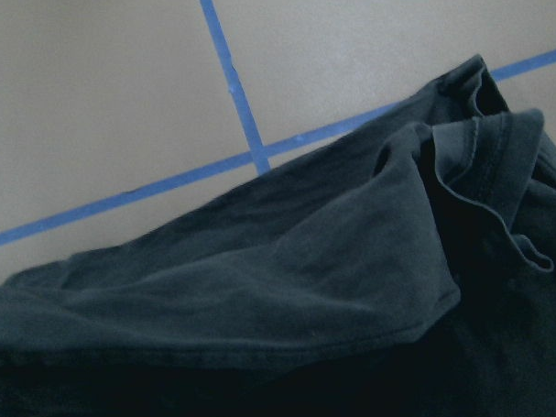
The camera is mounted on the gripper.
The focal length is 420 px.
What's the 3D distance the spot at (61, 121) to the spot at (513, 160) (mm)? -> 321
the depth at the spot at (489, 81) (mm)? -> 287
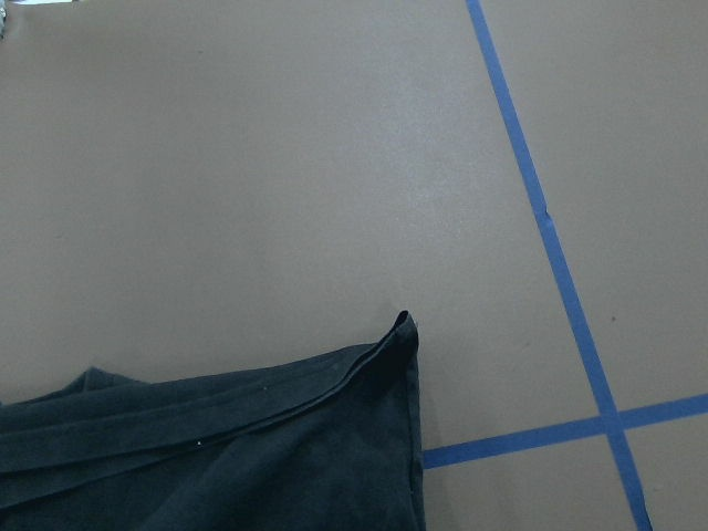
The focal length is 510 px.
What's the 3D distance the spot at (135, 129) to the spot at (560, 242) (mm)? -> 309
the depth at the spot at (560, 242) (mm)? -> 327
